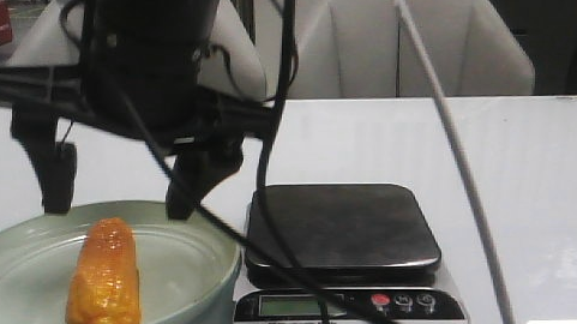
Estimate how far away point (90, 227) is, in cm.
50.0
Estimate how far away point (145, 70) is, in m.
0.276
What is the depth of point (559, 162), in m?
0.694
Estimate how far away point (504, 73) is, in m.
1.112
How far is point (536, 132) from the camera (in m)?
0.797
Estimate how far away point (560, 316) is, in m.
0.407
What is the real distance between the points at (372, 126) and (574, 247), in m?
0.387
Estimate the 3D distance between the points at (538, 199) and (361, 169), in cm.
19.2
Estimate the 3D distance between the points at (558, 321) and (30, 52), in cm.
105.0
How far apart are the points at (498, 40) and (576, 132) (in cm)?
40.0
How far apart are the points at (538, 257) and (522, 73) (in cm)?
71.5
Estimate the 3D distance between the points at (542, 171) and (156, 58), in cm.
52.2
